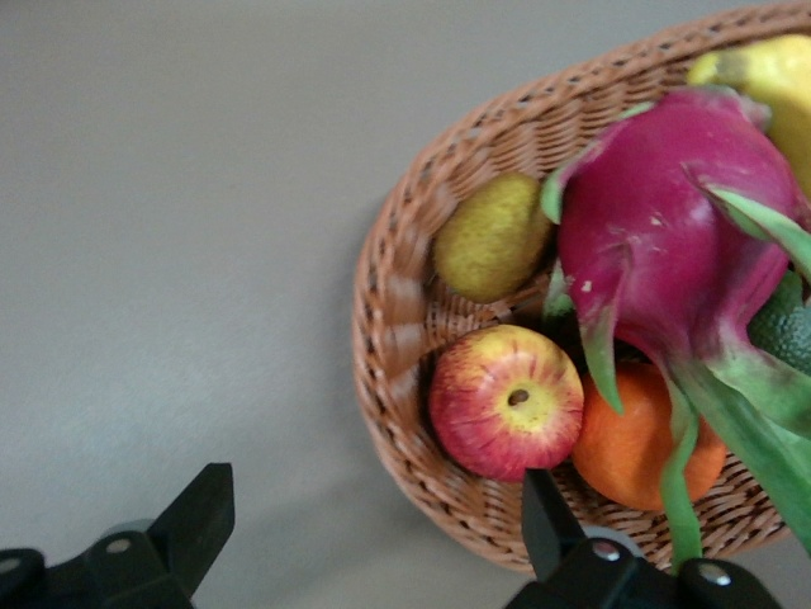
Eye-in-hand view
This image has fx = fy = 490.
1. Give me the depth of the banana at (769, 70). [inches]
9.5 inches
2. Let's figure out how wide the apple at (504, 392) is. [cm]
7.0 centimeters
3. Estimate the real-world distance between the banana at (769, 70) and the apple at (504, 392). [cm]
20.7 centimeters
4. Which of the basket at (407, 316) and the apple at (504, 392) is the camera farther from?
the basket
